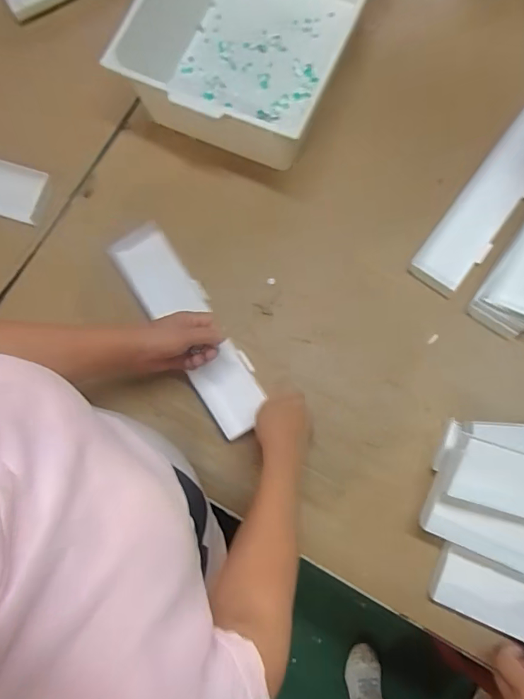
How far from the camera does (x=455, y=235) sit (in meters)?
0.664

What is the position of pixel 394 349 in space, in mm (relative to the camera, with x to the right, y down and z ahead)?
(190, 8, 657)

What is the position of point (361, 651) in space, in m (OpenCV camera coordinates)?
(0.267, 0.820, 1.166)

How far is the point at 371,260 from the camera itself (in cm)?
67.1

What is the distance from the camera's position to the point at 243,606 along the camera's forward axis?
0.390m

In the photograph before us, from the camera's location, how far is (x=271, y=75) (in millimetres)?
764

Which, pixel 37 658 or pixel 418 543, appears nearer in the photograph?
pixel 37 658

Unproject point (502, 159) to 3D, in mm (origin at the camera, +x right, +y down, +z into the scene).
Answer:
(344, -263, 675)

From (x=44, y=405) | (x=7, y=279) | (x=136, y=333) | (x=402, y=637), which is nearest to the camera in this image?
(x=44, y=405)

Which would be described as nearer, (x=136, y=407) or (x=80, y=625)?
(x=80, y=625)

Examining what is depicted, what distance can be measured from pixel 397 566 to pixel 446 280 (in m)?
0.397

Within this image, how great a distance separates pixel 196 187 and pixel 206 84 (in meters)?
0.189

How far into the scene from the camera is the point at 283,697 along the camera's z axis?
1146mm

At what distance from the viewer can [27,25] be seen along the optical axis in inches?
32.55

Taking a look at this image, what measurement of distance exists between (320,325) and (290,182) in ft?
0.722

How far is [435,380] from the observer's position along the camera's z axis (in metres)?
0.640

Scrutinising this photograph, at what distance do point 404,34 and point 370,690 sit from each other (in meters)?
1.427

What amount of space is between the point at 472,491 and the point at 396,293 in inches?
11.26

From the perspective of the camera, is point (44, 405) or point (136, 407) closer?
point (44, 405)

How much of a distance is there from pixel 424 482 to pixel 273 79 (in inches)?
25.63

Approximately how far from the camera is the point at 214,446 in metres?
0.622

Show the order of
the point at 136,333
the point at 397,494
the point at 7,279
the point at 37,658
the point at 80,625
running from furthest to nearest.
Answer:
the point at 7,279
the point at 397,494
the point at 136,333
the point at 80,625
the point at 37,658

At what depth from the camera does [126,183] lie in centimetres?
73.3
